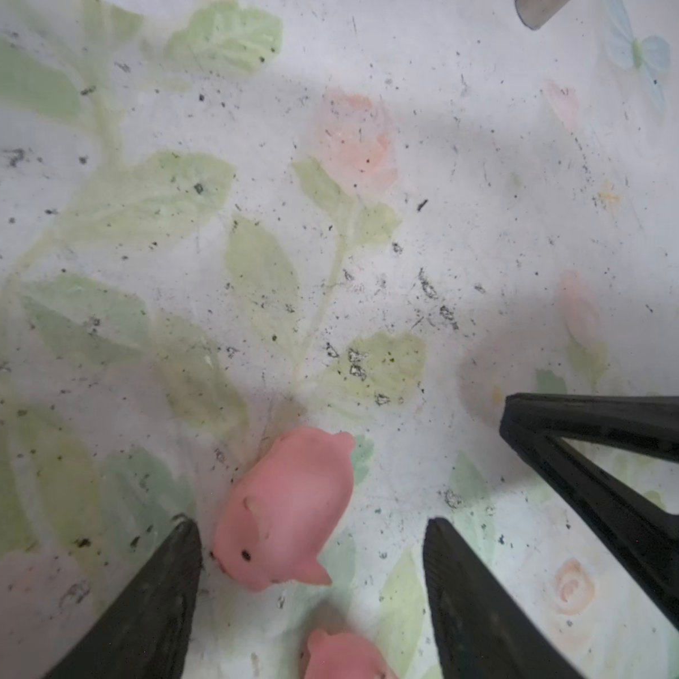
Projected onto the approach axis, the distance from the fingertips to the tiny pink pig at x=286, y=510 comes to 1 cm.
